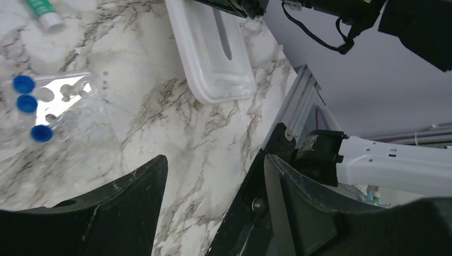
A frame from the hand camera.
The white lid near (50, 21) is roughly 19 millimetres across.
